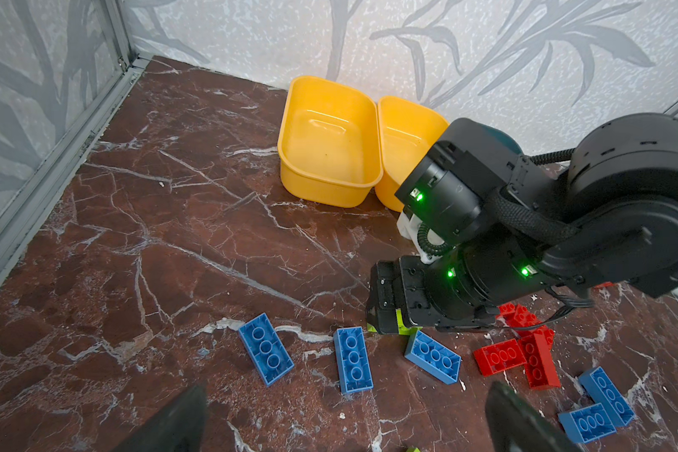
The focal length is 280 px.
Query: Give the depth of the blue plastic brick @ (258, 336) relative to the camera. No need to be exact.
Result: Estimated at 32 centimeters.
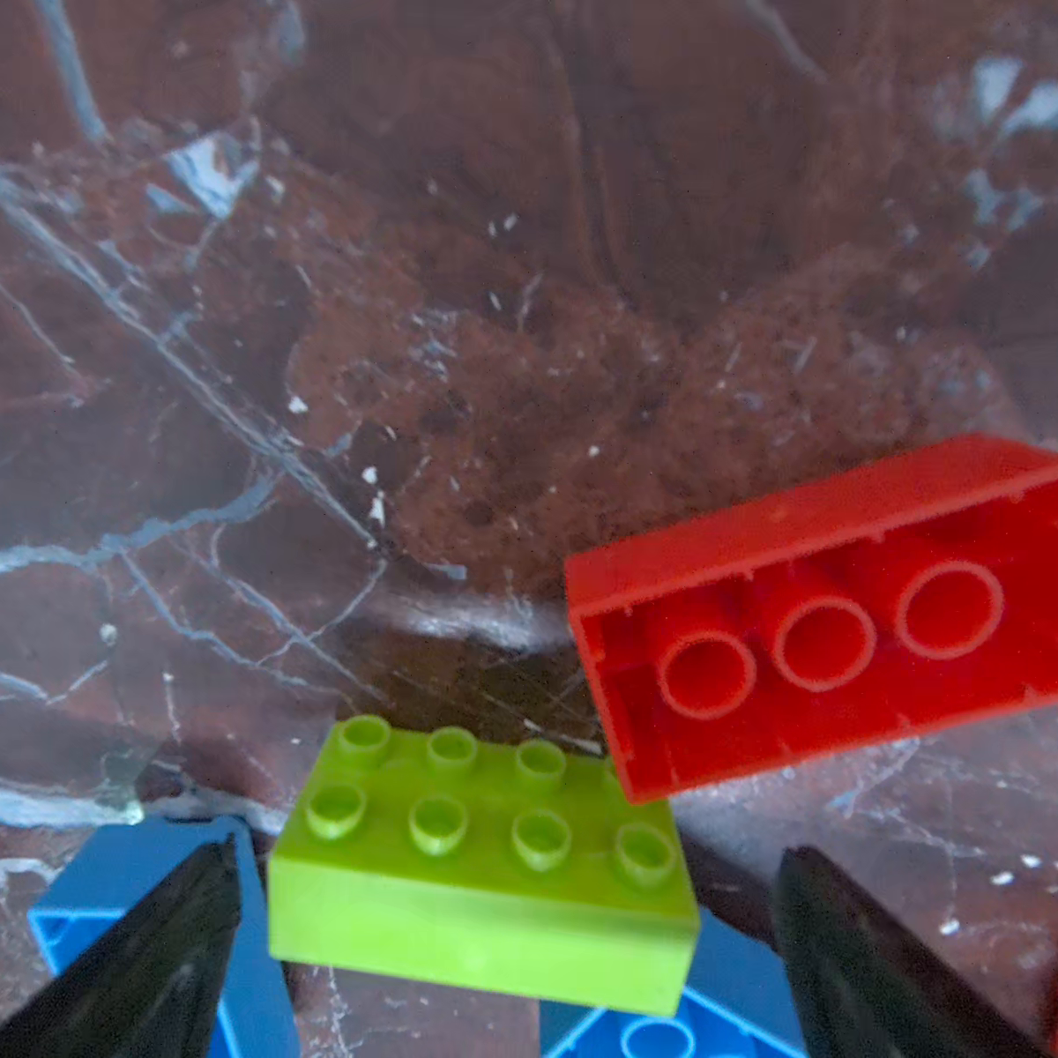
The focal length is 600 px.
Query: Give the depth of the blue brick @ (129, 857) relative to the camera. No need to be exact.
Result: Estimated at 11 centimeters.
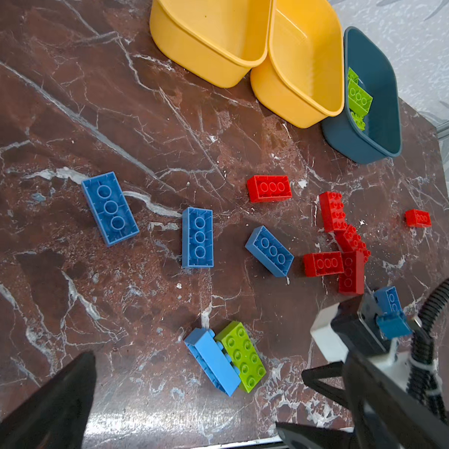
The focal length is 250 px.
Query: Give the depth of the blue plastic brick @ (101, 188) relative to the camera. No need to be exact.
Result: Estimated at 25 centimeters.
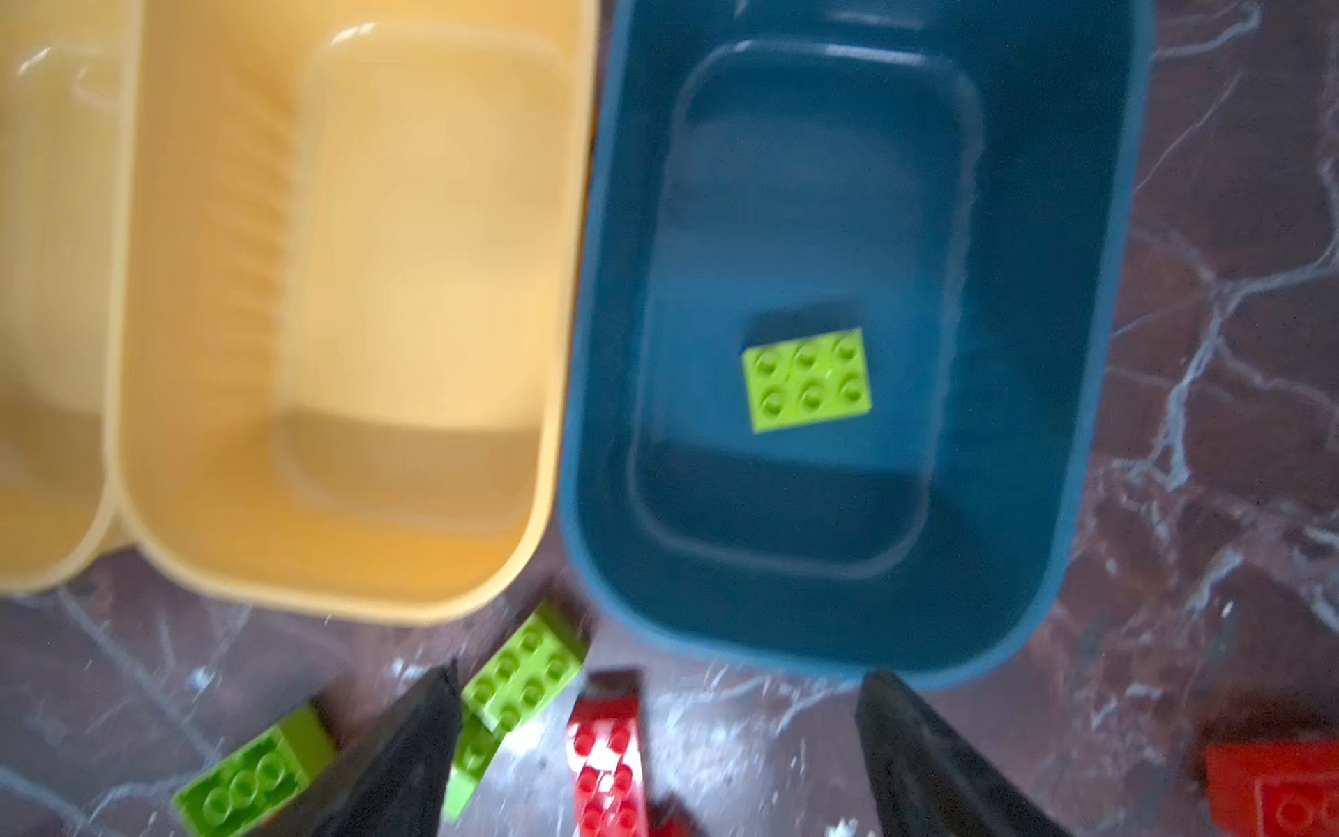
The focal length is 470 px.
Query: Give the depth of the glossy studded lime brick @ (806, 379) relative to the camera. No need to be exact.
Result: Estimated at 19 centimeters.
